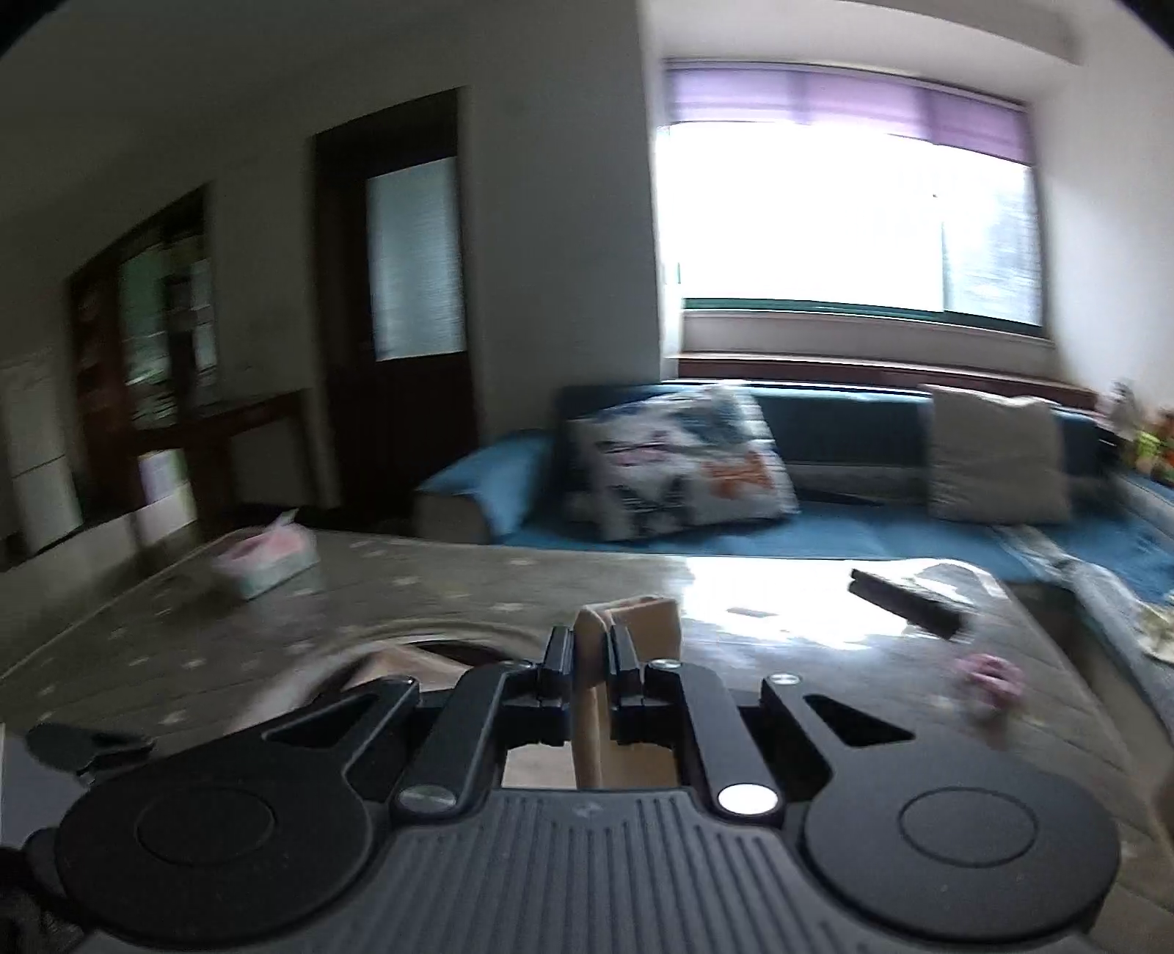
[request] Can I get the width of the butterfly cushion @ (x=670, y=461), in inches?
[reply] Probably around 23.8 inches.
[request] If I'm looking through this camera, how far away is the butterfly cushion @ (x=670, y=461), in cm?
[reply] Close to 162.6 centimetres.
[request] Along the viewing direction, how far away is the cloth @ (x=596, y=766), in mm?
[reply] I'd say 131 millimetres.
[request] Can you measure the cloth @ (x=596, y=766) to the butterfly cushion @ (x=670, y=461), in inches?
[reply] roughly 60.2 inches
